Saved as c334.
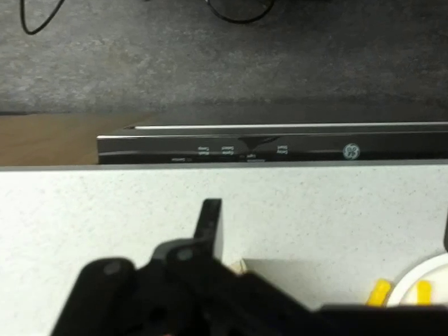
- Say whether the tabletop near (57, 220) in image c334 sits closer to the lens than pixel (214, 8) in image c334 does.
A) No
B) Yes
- B
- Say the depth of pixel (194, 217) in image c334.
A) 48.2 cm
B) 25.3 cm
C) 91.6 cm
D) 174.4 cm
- A
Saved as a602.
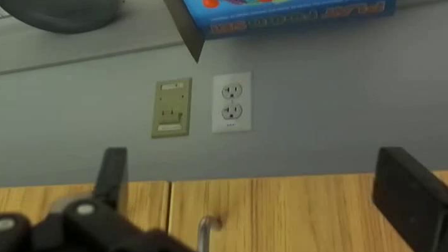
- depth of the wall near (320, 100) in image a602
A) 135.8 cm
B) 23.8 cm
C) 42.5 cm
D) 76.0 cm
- D
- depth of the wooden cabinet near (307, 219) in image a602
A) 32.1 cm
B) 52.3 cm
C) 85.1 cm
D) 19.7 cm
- A
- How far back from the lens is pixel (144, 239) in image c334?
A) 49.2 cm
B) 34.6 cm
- A
